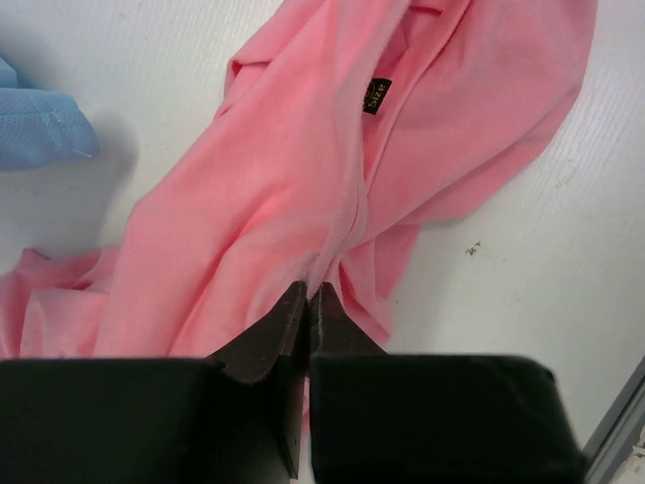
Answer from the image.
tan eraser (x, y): tan eraser not visible
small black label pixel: [375, 96]
